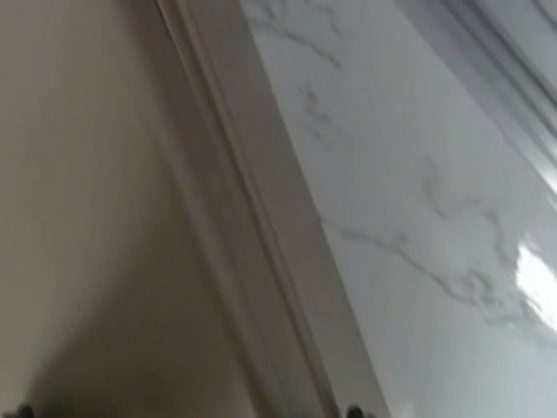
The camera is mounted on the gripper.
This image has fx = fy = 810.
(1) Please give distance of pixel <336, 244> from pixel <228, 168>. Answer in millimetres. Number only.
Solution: 75
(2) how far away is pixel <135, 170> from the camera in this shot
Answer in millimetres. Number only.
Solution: 126
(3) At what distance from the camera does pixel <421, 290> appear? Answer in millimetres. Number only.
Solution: 198
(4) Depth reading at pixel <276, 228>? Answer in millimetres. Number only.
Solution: 142
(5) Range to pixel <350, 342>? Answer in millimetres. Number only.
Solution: 183
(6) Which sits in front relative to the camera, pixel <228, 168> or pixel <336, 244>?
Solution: pixel <228, 168>
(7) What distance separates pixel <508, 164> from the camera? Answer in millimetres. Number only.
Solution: 192
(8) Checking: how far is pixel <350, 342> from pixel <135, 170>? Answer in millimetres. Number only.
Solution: 78
